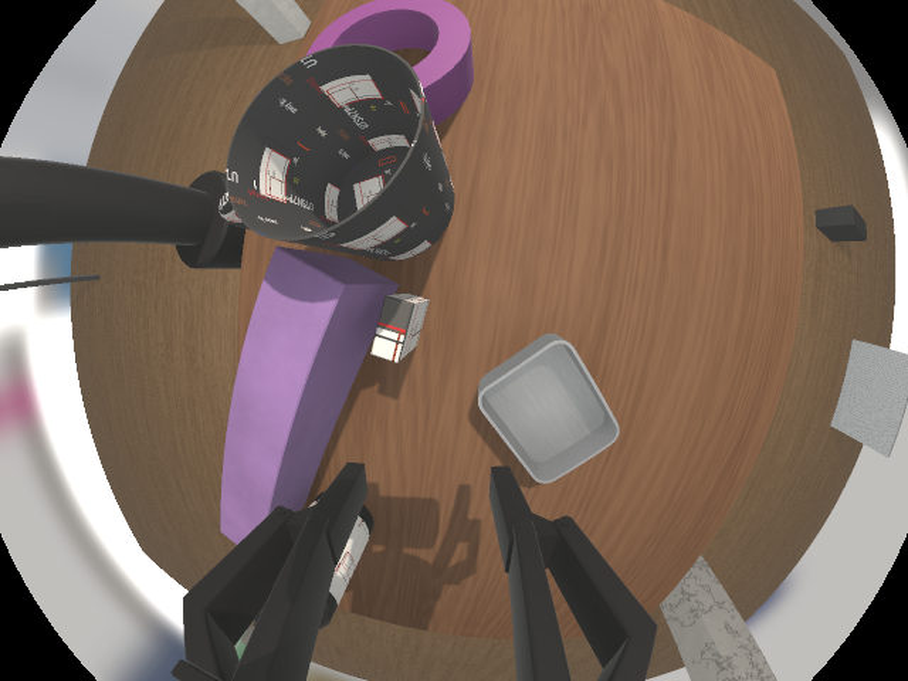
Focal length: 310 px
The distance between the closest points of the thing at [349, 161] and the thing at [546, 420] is 9 cm.
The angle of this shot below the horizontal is 79 deg.
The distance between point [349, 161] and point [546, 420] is 23 cm.
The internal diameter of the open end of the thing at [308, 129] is 8 cm.
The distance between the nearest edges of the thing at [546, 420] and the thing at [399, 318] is 5 cm.
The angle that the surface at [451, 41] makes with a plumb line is 90 deg.
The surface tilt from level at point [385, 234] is 90 deg.
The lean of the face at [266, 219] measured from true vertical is 0 deg.
